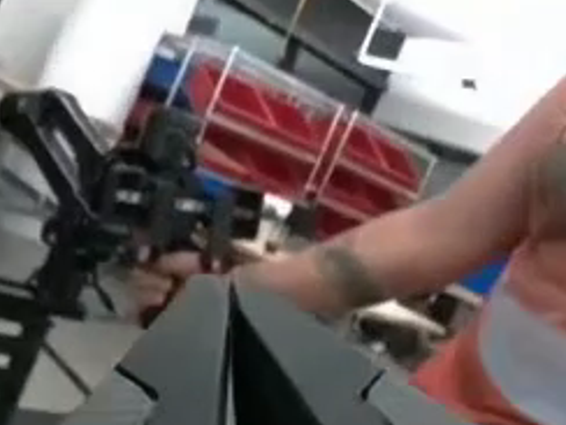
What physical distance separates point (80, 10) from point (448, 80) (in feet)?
8.44

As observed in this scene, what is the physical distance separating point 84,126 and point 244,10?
4.50m

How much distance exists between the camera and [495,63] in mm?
5420

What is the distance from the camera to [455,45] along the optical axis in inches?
211.84

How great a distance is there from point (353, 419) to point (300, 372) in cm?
1.0

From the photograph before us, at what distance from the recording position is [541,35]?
5446mm

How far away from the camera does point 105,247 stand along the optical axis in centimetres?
91.5

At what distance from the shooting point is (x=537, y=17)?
5426 mm

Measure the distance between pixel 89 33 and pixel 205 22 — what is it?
0.97 m

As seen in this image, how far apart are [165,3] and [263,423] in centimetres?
487.7

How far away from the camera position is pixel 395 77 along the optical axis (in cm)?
539.5

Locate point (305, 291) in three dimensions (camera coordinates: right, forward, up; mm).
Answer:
(17, 744, -76)

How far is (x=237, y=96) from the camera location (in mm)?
5094

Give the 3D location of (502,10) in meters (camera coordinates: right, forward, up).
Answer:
(1.460, 5.377, 1.383)

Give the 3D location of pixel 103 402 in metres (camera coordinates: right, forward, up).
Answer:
(-0.016, 0.067, -0.017)

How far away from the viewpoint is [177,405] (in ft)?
0.22

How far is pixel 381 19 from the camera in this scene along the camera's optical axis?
17.450ft
